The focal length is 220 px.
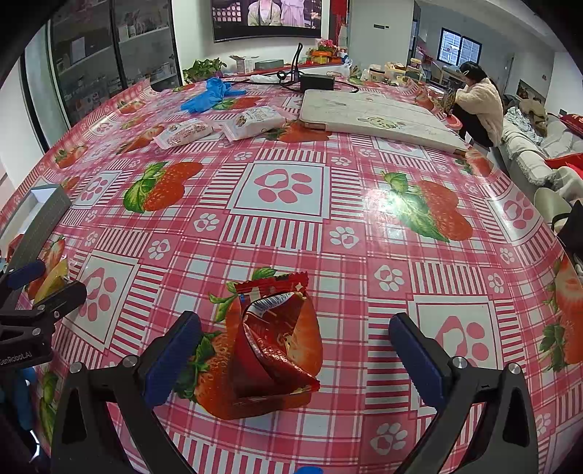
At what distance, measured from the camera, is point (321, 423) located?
8.3cm

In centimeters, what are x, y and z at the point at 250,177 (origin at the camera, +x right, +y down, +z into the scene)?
(-3.8, -6.3, 18.7)

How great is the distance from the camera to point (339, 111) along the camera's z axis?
26.6cm

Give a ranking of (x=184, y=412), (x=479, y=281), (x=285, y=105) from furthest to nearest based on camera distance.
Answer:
(x=285, y=105) → (x=479, y=281) → (x=184, y=412)

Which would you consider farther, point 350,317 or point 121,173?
point 121,173

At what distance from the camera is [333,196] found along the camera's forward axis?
17.1cm

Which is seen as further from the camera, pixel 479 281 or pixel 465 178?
pixel 465 178

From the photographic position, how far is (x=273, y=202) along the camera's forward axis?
0.547 feet

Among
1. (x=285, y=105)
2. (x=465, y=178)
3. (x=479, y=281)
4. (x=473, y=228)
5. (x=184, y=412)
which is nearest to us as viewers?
(x=184, y=412)

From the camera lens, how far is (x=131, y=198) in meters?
0.178

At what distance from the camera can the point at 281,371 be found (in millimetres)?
74

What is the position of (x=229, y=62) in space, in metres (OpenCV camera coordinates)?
(-0.638, -1.854, 1.591)

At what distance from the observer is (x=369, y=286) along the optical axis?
127 millimetres

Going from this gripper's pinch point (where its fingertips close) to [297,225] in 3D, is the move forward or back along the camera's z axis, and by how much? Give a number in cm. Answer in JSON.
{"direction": "forward", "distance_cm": 2.5}

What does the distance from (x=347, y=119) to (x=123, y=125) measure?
19.71 inches

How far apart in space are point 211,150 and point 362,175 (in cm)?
16.6

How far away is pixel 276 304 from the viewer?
0.088 m

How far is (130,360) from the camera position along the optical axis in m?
0.060

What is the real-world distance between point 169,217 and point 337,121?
219 mm

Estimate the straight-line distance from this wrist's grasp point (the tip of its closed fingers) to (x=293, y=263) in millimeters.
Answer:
29

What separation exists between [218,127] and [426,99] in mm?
442

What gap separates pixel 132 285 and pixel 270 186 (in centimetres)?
13.1

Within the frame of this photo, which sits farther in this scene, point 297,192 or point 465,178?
point 465,178

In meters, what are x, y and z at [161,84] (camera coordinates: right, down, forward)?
(-1.019, -1.269, 1.146)

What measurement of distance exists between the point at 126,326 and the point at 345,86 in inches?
22.78

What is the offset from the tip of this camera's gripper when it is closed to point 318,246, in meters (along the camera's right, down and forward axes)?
(0.015, -0.038, 0.015)

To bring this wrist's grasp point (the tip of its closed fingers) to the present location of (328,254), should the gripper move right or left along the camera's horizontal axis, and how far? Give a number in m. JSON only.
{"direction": "right", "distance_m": 0.020}
